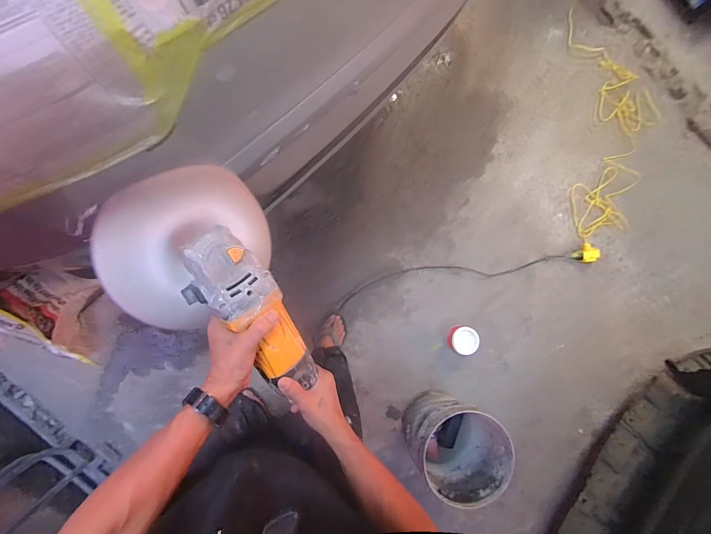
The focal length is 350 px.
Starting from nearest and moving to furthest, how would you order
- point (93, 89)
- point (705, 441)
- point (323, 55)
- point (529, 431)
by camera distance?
point (93, 89)
point (323, 55)
point (705, 441)
point (529, 431)

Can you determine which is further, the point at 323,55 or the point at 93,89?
the point at 323,55

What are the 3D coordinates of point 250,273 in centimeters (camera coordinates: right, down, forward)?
(-13.8, 0.9, 44.8)

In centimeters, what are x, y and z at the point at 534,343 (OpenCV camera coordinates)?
(74.7, 32.3, 146.4)

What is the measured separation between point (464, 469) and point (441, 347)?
42.6cm

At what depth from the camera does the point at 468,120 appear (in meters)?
1.51

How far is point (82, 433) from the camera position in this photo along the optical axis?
113.1 cm

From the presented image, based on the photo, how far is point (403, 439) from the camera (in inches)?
52.78

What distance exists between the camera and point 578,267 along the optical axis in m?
1.53

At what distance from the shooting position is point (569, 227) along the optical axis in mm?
1550

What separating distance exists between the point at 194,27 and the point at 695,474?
1.70m

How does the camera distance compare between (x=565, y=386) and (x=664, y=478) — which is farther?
(x=565, y=386)

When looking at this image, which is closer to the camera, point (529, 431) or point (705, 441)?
point (705, 441)

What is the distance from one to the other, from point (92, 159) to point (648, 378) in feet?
6.19

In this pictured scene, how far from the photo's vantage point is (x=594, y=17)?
1.60 meters

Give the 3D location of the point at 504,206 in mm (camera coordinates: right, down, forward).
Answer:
(631, -256, 1490)

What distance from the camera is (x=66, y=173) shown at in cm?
33.9

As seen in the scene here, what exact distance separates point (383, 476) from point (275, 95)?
0.60 m

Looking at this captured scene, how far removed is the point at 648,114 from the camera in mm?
1646

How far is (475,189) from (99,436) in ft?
5.50

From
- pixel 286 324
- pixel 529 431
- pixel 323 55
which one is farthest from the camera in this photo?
pixel 529 431

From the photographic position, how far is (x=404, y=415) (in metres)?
1.34

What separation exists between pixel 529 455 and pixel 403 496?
117.4 cm
